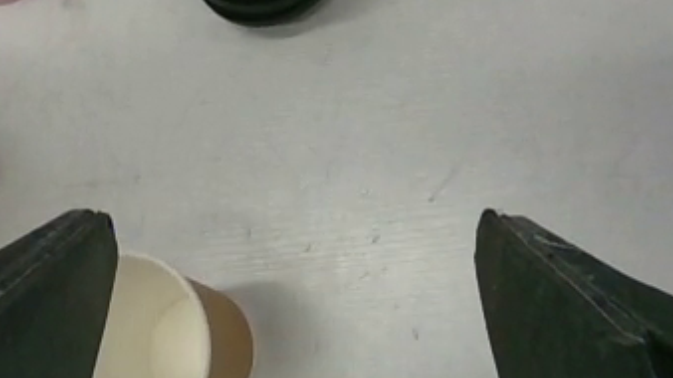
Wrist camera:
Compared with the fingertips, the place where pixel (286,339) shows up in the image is lower.
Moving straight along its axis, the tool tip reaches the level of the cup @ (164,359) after 0.079 m.
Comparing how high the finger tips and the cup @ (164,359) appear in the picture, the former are higher.
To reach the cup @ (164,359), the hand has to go left.
